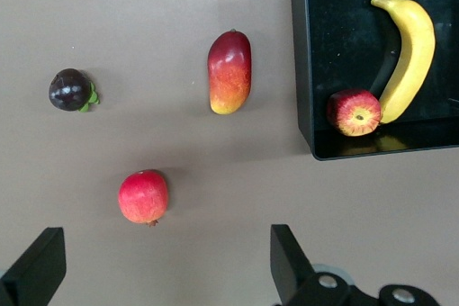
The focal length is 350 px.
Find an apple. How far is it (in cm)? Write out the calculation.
Pixel: (354, 109)
Edges: (353, 88), (353, 136)
Apparent size = 136 - 88 = 48 px
True size ≈ 6.9 cm
Depth = focal length * true size / apparent size = 350 * 6.9 / 48 = 50.3 cm
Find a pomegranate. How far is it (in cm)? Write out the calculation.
Pixel: (144, 196)
Edges: (137, 222), (149, 169)
Apparent size = sqrt((149 - 137)^2 + (222 - 169)^2) = 54 px
True size ≈ 8.0 cm
Depth = focal length * true size / apparent size = 350 * 8.0 / 54 = 51.9 cm
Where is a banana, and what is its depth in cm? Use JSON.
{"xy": [411, 19], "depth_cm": 48.6}
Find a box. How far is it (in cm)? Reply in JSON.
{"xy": [346, 39], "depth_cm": 52.5}
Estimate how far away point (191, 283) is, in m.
0.61
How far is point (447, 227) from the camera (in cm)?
58.3
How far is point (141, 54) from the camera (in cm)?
53.2
